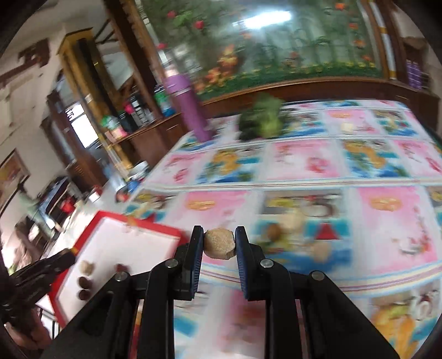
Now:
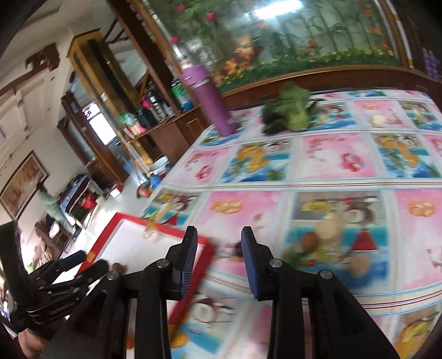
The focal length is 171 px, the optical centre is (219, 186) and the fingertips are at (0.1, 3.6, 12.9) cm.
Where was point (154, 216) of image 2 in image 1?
[134, 213]
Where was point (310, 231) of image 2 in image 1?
[275, 224]
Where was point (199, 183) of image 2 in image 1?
[177, 184]
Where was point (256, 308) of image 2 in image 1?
[229, 292]
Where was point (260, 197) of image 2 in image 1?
[231, 195]
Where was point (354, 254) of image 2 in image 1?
[316, 243]
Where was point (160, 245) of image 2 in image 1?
[139, 239]
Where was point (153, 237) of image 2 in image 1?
[132, 232]
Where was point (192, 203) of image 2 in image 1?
[170, 202]
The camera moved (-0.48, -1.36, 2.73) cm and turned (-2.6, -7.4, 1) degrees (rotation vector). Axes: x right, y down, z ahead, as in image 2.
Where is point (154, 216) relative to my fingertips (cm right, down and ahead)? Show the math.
Match in image 1: (134, 213)
Lens distortion: too large to triangulate
Depth by eye ≈ 32.2 cm
Right of the camera ≈ -13.0 cm
Down from the camera ≈ 5.9 cm
Offset = (right, down, depth) − fingertips = (-13.0, 5.9, 32.2) − (0.1, 3.6, 12.9) = (-13.1, 2.3, 19.3) cm
Between the fingers? no
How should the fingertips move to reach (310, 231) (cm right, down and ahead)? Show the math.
Match in image 1: (275, 224)
Lens distortion: too large to triangulate
Depth by eye ≈ 15.0 cm
Right of the camera ≈ 9.2 cm
Down from the camera ≈ 4.6 cm
Offset = (right, down, depth) − fingertips = (9.2, 4.6, 15.0) − (0.1, 3.6, 12.9) = (9.1, 1.0, 2.1) cm
Between the fingers? no
